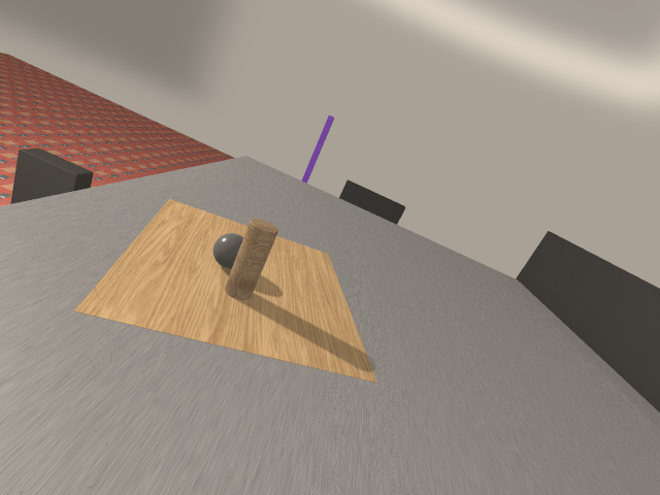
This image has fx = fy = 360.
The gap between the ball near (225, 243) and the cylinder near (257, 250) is 2.0 cm.
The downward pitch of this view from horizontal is 18°.
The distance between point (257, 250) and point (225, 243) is 6.9 cm.
